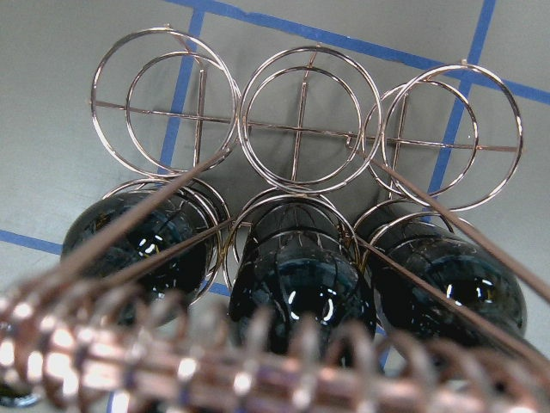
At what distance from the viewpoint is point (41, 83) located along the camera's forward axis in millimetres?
342

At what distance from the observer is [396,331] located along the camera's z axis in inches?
8.27

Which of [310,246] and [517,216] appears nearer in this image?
[310,246]

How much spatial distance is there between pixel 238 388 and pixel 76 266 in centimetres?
10.4

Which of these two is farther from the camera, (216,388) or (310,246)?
(310,246)

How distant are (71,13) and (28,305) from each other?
1.006 ft

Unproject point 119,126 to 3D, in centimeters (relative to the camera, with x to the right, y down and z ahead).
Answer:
(-14.1, -6.8, 34.8)

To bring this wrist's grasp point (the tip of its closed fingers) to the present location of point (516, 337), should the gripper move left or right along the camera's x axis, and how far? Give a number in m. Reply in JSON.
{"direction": "right", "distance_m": 0.094}

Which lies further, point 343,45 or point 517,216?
point 517,216

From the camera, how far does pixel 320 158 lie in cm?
35.2

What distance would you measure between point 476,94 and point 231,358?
0.326m

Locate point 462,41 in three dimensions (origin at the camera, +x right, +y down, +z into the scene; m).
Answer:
(0.156, -0.139, 0.338)

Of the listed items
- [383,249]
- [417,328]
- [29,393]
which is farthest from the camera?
[383,249]

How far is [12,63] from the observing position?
0.340m

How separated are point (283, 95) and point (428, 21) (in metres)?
0.138

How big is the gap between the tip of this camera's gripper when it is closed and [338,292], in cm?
2.7

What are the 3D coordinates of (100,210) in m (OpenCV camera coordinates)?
(-0.090, 0.003, 0.199)

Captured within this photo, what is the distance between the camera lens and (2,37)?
337 millimetres

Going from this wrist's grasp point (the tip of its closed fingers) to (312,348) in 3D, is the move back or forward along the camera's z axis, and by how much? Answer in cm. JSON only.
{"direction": "back", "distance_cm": 3.5}

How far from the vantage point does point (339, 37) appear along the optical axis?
1.106 ft

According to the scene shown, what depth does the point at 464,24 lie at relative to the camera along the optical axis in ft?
1.104

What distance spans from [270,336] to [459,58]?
0.303 metres

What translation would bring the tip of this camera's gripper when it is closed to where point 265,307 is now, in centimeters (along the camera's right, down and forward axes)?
(-1.7, -1.7, 0.4)

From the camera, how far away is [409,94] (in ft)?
1.127

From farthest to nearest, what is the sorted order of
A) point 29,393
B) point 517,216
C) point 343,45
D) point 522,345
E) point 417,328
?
point 517,216 > point 343,45 > point 417,328 > point 522,345 > point 29,393

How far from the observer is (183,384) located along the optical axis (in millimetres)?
109

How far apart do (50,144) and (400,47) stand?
31.6cm
